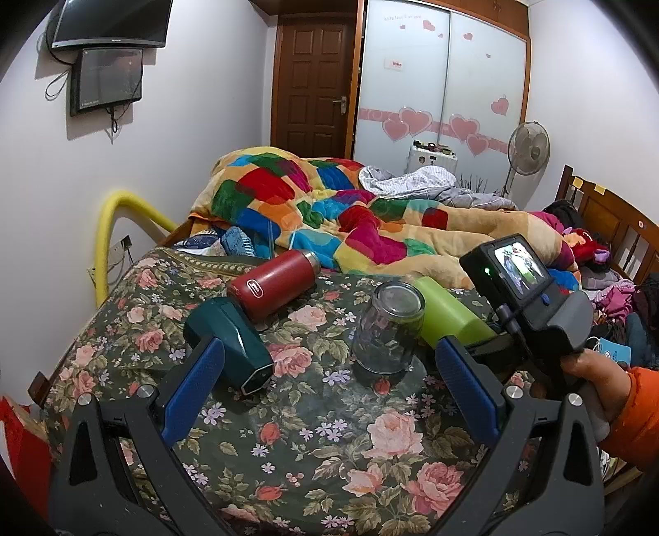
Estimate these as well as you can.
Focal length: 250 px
**Distance between the surface at (253, 330) and the red flask at pixel (274, 285) please
In millimeters, please. Tell me briefly.**
Around 68 mm, point to point.

**I'd like the distance from the camera to the red flask at pixel (274, 285). In millimeters, please. Tell me briefly.**
Around 300 mm.

**Tell me the distance between the camera and the surface at (215, 424). In millimeters, please. Tell me briefly.**
Looks like 197 mm.

**Which object has the greater depth, the surface at (153, 123) or the surface at (253, 330)? Answer in a sentence.**
The surface at (153, 123) lies farther out.

